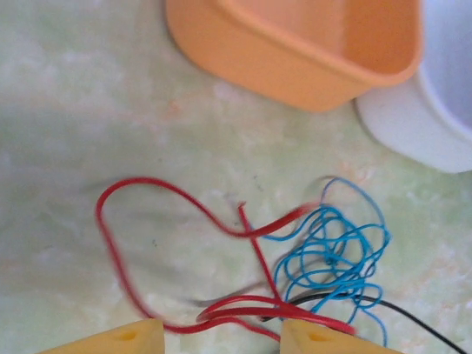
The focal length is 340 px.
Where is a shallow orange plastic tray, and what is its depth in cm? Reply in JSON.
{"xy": [309, 54], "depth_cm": 17.2}
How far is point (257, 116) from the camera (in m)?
0.234
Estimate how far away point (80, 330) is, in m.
0.162
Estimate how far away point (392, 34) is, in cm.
23.1
